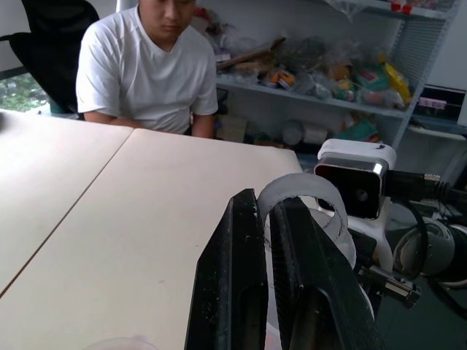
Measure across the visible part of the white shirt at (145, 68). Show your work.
Actual size ≈ 45.8 cm
Opposite edges: (80, 53), (215, 85)
Size in pixels = √((215 − 80)² + (85 − 53)²) = 139 px
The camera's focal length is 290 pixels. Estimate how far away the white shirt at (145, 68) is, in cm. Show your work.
Depth = focal length × actual size / size in pixels = 290 × 45.8 / 139 = 95.6 cm
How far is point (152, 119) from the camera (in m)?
1.000
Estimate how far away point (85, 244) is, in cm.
35.4
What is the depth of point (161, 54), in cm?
90.1
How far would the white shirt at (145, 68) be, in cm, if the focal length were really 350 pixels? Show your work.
Depth = focal length × actual size / size in pixels = 350 × 45.8 / 139 = 115.3 cm
